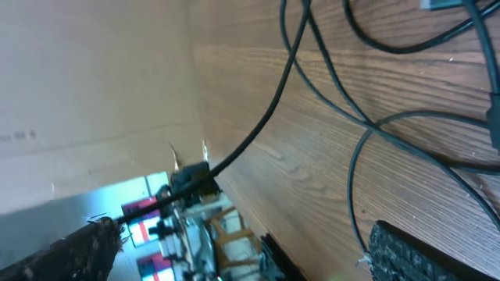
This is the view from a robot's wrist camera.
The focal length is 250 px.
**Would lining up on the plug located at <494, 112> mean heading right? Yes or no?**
Yes

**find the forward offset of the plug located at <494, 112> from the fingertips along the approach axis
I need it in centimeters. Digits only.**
7.1

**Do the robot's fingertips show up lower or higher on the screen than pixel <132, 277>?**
Higher

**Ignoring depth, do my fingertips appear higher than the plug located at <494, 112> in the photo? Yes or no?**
No

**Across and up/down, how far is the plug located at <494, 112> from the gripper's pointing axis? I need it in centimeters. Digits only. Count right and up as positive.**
14.5, 2.4

